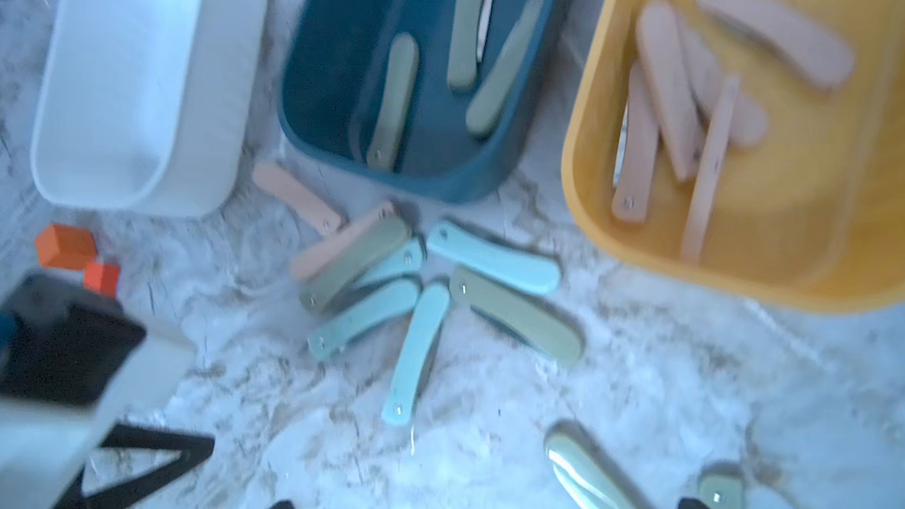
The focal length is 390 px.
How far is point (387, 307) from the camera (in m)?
0.275
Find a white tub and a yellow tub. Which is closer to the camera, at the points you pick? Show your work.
White tub: pixel (144, 79), depth ~ 37.3 cm
Yellow tub: pixel (899, 168), depth ~ 18.8 cm
Compare the depths: 18.8 < 37.3
Closer: yellow tub
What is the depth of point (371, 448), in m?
0.279
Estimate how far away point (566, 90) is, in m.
0.265
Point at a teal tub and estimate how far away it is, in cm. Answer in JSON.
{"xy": [423, 127], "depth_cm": 28.8}
